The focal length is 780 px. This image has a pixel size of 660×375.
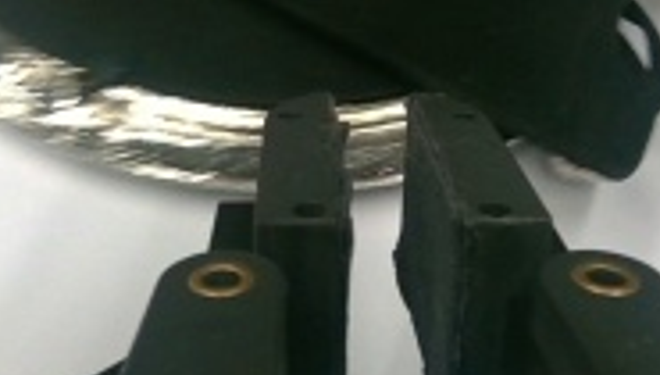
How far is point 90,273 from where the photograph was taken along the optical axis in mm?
142

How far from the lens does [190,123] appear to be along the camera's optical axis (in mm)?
150

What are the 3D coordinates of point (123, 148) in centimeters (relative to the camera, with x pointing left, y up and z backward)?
(4.0, 0.8, -15.0)

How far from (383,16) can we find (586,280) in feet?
0.30

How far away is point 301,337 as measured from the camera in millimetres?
82

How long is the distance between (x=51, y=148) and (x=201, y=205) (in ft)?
0.12

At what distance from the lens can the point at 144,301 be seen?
0.14 meters

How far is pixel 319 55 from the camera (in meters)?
0.16

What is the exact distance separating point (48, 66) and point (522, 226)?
4.54 inches

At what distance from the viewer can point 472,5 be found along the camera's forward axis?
0.15 m

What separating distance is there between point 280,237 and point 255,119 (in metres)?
0.07

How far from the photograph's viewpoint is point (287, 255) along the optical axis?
8.0cm

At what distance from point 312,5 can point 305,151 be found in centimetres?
7.5

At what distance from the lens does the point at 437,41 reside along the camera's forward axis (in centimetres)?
15.0

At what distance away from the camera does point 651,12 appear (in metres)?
0.17

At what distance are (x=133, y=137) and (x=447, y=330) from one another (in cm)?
8.7

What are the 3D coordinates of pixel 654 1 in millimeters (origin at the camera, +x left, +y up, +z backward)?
(-70, 40, -167)

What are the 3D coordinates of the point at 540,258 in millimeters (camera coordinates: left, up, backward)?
(-22, -7, -80)

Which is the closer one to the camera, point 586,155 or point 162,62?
point 586,155
